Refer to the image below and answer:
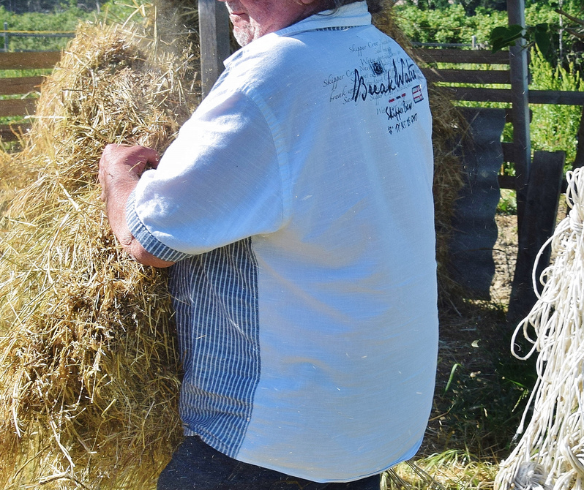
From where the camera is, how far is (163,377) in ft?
6.63

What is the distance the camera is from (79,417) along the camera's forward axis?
200 cm

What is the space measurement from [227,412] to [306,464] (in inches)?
7.8

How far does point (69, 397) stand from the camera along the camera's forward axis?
1977 millimetres

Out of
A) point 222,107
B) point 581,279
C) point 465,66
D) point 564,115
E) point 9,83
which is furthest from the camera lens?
point 465,66

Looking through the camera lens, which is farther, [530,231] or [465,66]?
[465,66]

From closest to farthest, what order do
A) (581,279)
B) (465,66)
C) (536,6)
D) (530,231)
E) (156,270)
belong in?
(156,270) → (581,279) → (530,231) → (465,66) → (536,6)

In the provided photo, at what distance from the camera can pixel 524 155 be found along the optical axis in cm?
525

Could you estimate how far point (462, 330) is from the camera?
4829 mm

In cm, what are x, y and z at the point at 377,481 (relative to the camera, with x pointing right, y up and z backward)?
(21, -60, -195)

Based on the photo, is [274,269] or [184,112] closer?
[274,269]

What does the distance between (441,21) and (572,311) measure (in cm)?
1320

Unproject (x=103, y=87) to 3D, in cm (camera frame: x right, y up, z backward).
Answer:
(-69, 58, -272)

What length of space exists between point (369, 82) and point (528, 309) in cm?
311

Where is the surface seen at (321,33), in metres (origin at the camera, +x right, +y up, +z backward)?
(0.06, 0.44, -1.57)

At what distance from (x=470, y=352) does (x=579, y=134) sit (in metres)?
1.42

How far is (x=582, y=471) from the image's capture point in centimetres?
275

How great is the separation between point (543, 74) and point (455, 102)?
510 cm

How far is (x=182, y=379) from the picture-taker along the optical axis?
1.96 meters

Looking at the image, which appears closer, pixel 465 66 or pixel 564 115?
pixel 564 115

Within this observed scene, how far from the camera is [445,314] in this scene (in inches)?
197

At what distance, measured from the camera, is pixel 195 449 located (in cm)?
170

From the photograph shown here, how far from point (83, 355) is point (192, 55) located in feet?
6.07
